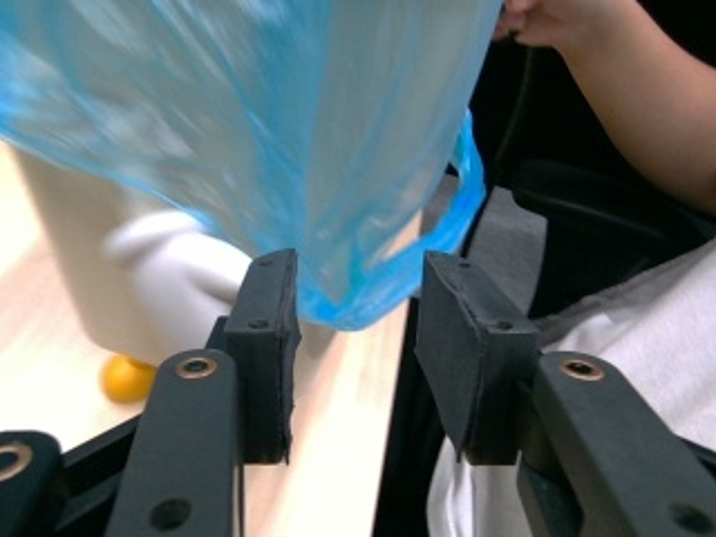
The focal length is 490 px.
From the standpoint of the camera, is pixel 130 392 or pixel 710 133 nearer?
pixel 130 392

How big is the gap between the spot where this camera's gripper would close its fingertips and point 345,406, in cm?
24.6

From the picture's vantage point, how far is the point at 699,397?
0.26 metres

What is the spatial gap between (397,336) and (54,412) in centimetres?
24.9

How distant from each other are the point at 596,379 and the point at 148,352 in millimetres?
228

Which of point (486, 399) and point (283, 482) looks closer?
point (486, 399)

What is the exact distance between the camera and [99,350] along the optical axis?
0.33 m

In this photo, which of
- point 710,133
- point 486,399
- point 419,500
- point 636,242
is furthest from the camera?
point 636,242

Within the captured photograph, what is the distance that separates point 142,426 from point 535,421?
0.06 meters

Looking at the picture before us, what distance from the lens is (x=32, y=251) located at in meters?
0.37

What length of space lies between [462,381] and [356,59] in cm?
7.2

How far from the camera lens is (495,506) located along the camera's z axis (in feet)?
1.07

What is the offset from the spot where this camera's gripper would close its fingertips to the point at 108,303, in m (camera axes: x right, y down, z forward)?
(-0.120, 0.009, 0.110)

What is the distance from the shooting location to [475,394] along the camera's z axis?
7.9cm

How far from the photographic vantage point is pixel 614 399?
2.60 inches

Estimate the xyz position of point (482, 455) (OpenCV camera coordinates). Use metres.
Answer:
(0.020, 0.031, 0.082)

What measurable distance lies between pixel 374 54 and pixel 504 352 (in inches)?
2.77

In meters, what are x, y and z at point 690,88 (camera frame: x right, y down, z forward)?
(0.260, -0.142, 0.400)

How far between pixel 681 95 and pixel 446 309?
0.41 metres

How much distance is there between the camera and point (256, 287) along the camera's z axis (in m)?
0.09

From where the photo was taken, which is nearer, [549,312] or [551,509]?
[551,509]

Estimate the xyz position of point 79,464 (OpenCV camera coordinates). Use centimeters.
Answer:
(-3.6, 2.5, 6.0)

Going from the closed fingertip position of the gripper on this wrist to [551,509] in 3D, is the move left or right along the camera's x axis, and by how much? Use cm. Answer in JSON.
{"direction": "right", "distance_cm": 2.5}

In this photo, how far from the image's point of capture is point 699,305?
0.975ft

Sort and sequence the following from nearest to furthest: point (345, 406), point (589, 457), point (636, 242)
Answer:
1. point (589, 457)
2. point (345, 406)
3. point (636, 242)

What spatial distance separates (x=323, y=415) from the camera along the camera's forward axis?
13.12 inches

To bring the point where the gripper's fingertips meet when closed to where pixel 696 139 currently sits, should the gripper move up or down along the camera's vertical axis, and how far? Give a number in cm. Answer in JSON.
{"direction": "up", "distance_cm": 11.2}
